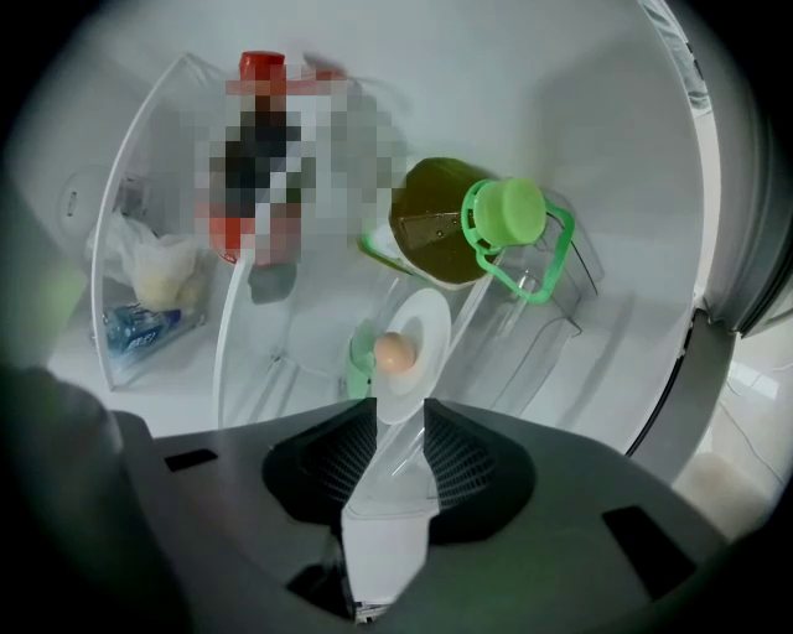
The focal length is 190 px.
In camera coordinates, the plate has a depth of 18.4 centimetres.
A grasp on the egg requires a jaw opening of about 4.3 centimetres.
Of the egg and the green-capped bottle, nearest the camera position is the green-capped bottle.
